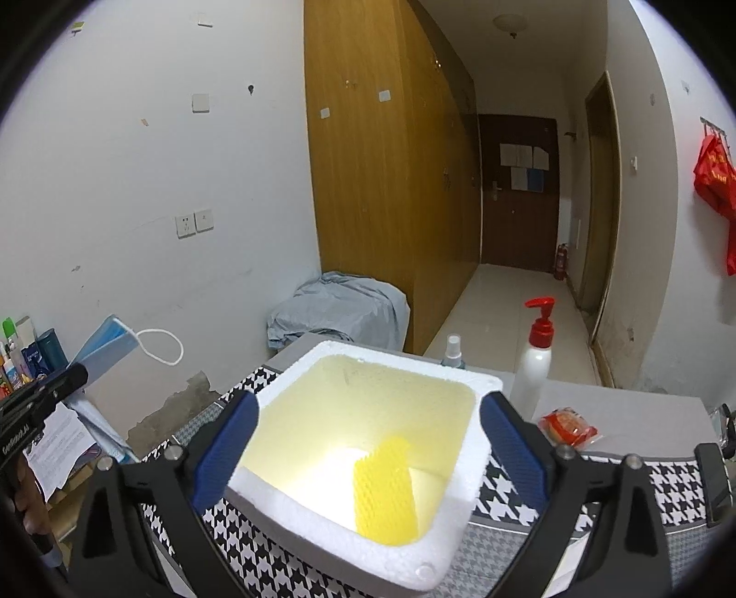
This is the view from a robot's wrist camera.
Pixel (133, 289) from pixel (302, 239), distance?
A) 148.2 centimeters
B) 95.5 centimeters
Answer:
B)
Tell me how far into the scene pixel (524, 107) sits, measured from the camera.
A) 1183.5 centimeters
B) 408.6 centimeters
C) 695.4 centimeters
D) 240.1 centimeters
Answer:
D)
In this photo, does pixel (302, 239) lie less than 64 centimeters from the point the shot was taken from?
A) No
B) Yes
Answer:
A)
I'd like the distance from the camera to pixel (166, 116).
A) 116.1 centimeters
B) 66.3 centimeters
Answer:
B)
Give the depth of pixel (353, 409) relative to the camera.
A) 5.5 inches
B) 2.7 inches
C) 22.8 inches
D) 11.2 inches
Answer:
D)
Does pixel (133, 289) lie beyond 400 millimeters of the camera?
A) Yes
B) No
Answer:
A)
